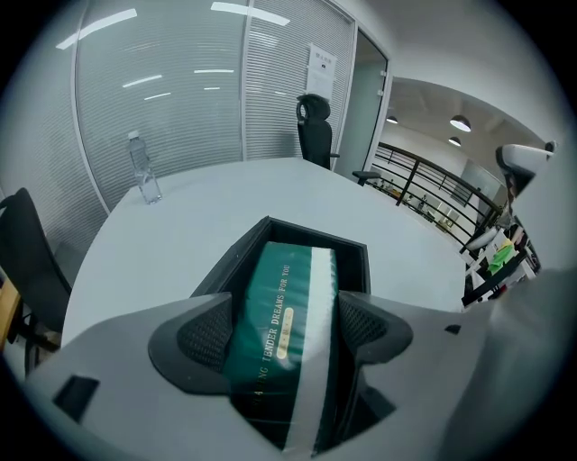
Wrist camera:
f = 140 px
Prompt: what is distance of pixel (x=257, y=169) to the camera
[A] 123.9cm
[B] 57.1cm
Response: [B]

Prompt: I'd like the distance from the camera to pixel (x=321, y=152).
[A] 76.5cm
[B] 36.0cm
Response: [A]

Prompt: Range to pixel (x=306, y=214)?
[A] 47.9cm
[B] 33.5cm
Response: [B]

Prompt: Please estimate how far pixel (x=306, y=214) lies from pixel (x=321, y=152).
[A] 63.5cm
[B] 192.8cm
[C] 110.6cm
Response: [A]

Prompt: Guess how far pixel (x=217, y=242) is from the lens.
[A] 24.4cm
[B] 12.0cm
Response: [A]

